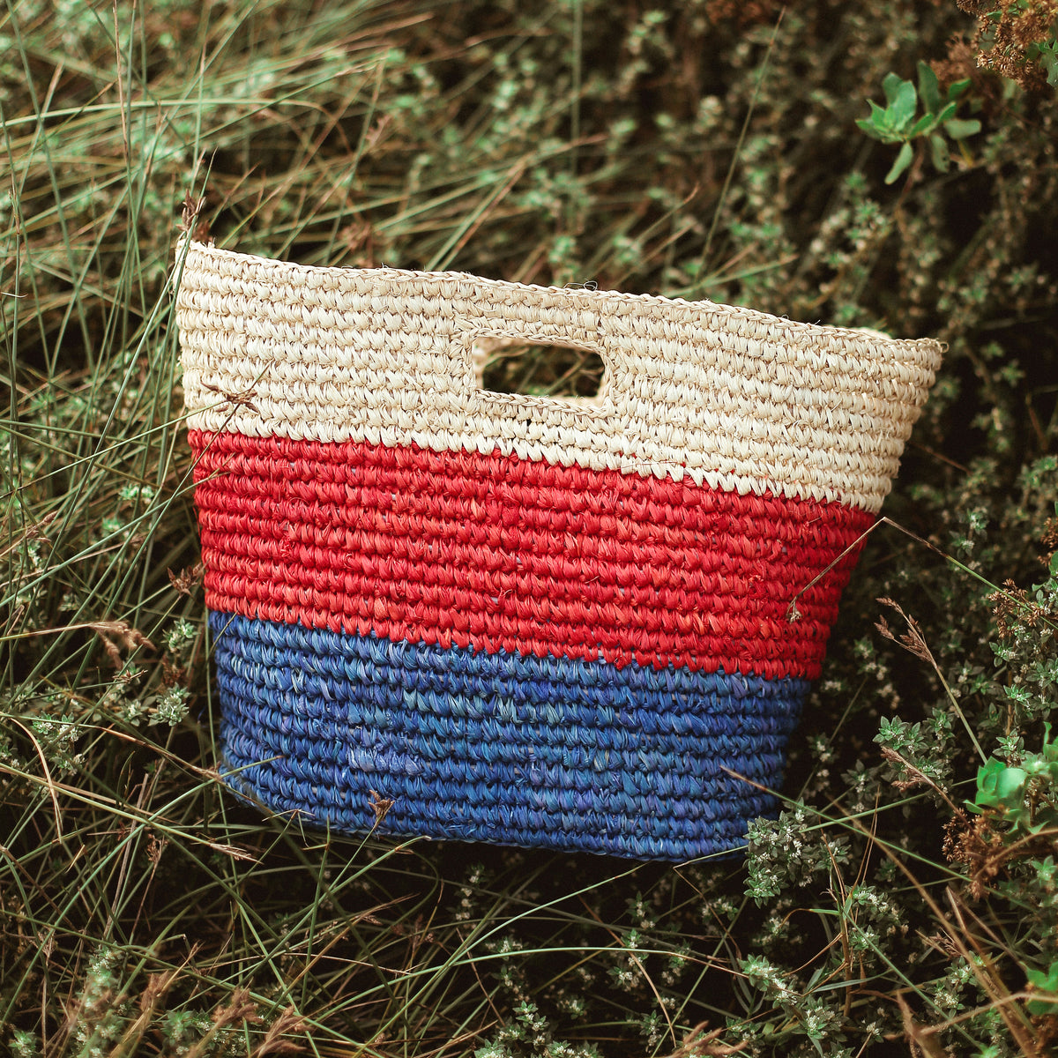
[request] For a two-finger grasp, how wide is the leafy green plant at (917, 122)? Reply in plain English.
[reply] Something like 73 millimeters.
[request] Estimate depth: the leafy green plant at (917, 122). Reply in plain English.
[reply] Somewhere near 855 millimeters.
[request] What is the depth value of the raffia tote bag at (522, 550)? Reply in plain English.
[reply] Somewhere near 747 millimeters.
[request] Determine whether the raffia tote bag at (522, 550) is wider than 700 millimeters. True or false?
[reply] false
